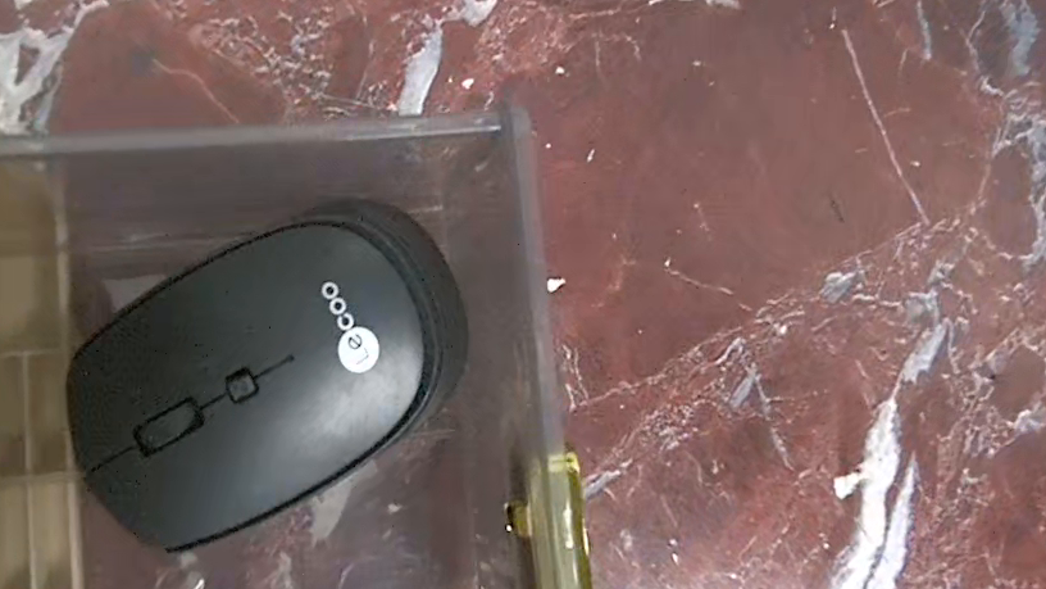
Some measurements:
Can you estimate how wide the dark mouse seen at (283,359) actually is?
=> 5.5 centimetres
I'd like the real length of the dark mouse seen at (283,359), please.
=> 9.7 centimetres
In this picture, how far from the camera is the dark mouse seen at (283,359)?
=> 19.5 centimetres
